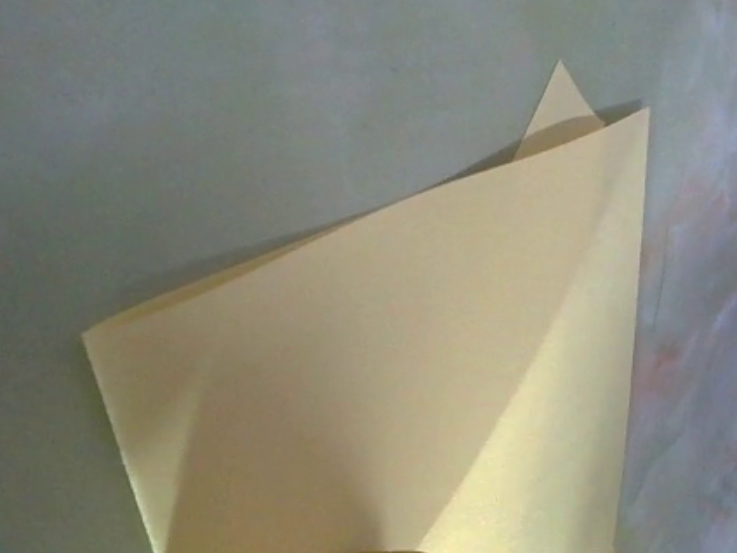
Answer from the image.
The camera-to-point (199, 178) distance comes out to 6.2 centimetres.
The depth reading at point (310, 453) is 7.8 centimetres.
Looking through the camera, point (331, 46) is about 6.9 centimetres away.
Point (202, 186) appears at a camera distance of 6.2 centimetres.
